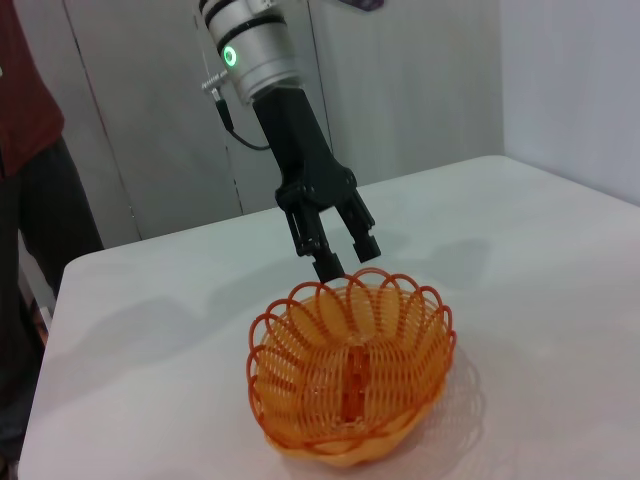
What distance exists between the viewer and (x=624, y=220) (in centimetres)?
64.3

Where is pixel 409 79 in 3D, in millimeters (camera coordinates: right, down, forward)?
(183, -359, 1343)

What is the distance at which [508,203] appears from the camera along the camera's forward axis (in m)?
0.728

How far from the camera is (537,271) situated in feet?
1.858

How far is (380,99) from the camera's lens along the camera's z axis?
151.9cm

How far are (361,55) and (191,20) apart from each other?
2.264ft

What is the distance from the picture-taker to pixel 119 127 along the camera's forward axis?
2.091 metres

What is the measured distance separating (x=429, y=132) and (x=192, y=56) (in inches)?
39.97

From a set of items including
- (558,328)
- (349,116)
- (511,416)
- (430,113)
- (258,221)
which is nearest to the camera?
(511,416)

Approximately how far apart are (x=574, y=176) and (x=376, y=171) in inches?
37.39

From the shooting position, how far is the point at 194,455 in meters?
0.400

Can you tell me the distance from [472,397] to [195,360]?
0.739 ft

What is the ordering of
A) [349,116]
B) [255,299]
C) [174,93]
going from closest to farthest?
[255,299] < [349,116] < [174,93]

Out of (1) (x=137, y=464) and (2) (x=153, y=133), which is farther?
(2) (x=153, y=133)

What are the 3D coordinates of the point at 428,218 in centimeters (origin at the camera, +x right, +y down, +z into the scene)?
(12.0, -2.8, 71.6)

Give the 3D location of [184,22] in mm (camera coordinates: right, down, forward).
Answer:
(-454, -701, 1951)

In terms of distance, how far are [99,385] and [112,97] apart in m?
1.754

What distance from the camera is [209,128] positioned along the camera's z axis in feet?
6.925

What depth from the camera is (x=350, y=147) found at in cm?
184.4

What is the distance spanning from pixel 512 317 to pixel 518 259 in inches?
4.22

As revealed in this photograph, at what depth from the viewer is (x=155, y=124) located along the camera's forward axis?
209.8cm

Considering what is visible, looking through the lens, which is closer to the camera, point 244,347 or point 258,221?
point 244,347

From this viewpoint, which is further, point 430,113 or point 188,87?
point 188,87
